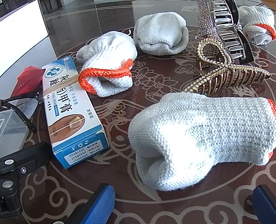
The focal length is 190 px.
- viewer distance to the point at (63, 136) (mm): 123
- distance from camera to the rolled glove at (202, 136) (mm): 88
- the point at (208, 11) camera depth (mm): 165
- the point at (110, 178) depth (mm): 120
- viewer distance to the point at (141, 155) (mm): 103
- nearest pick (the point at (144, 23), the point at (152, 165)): point at (152, 165)
